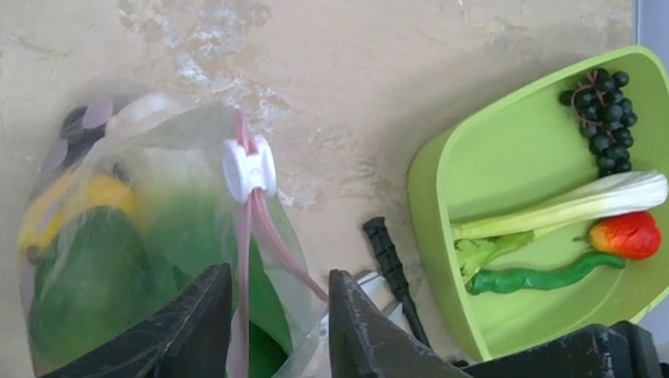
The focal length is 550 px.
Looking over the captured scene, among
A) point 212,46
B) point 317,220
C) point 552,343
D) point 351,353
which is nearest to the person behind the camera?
point 351,353

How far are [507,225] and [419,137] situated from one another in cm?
12.5

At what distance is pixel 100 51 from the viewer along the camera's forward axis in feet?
1.330

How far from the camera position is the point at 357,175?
51.8 centimetres

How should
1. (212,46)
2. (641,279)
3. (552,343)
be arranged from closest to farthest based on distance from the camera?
1. (552,343)
2. (212,46)
3. (641,279)

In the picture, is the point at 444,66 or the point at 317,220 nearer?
the point at 317,220

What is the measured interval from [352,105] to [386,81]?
1.81 inches

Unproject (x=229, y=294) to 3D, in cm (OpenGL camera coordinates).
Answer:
(-2.6, -2.6, -13.2)

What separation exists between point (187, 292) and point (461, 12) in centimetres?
53.1

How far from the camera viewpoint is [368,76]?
0.522 m

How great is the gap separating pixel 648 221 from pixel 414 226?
0.305m

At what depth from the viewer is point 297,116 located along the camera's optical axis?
0.487 meters

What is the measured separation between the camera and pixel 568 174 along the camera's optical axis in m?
0.653

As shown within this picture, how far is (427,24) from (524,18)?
139mm

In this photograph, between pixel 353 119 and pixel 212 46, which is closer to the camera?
pixel 212 46

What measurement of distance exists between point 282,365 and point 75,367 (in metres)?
0.118

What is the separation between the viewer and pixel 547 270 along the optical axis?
0.627 m

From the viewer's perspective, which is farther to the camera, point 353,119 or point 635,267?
point 635,267

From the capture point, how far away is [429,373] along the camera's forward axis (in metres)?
0.079

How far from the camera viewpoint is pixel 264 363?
0.189 m

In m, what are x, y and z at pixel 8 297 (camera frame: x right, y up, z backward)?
(-0.234, -0.078, -0.379)

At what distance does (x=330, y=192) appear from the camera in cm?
50.5

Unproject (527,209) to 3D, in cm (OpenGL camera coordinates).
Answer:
(20.1, -2.2, -58.2)
